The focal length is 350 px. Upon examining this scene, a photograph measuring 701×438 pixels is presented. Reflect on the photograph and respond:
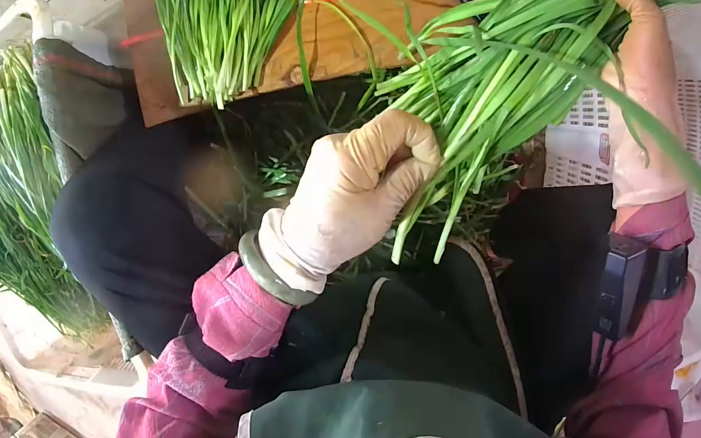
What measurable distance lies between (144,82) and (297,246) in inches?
16.19

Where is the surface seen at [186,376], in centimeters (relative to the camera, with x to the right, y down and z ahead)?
(-12.0, 12.2, 22.2)

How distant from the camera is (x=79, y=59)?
346 mm

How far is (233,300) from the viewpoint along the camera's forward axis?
22.9 cm

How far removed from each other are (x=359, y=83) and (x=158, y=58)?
31.2 centimetres

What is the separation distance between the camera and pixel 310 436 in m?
0.169

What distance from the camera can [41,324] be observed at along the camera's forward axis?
546mm

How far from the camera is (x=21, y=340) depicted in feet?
1.642

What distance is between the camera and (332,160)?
20.3 centimetres

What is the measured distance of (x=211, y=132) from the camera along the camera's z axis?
1.752ft

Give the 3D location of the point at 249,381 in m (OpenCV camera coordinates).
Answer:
(-0.076, 0.131, 0.246)

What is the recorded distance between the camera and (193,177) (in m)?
0.529

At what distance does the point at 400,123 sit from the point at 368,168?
3.5 cm

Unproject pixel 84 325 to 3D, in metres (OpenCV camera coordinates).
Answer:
(-0.584, 0.244, 0.579)

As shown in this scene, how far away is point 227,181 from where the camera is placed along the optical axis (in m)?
0.562
